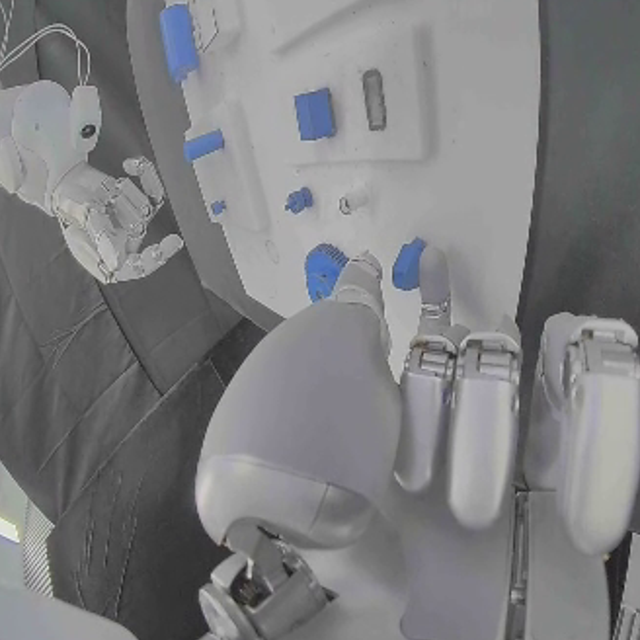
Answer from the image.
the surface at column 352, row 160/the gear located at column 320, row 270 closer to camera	surface at column 352, row 160
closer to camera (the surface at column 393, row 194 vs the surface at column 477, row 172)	surface at column 477, row 172
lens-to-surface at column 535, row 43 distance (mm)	55
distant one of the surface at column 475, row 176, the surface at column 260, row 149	surface at column 260, row 149
